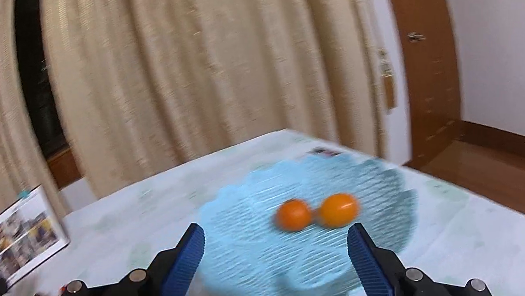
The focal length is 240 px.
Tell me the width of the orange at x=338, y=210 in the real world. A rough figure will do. 4 cm.
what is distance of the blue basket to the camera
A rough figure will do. 23 cm.
